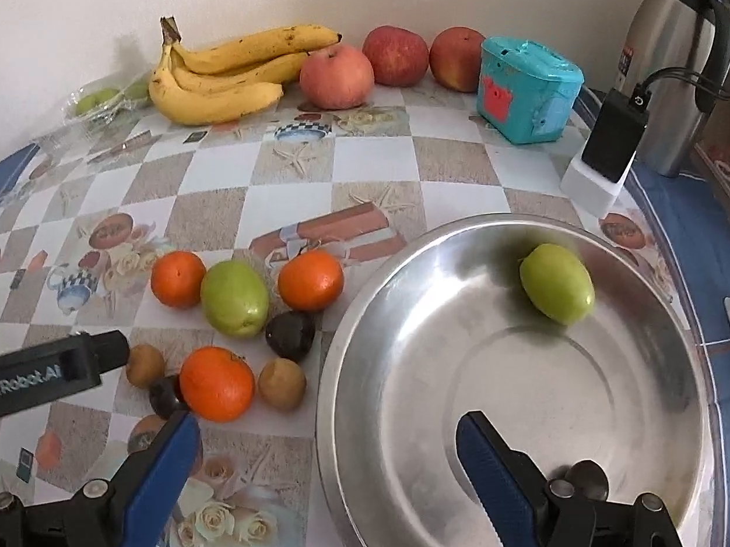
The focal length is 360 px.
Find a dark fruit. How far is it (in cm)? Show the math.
Pixel: (290, 331)
Endpoints: (265, 328), (313, 340)
Size in pixels = √((313 - 265)² + (340 - 328)²) = 49 px
True size ≈ 2.6 cm
Distance = focal length · true size / size in pixels = 360 · 2.6 / 49 = 19.1 cm
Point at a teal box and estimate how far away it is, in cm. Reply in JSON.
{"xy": [529, 87], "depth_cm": 20.9}
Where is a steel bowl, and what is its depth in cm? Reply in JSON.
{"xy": [442, 336], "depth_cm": 19.2}
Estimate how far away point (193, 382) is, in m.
0.164
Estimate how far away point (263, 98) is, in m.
0.299
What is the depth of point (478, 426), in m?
0.102
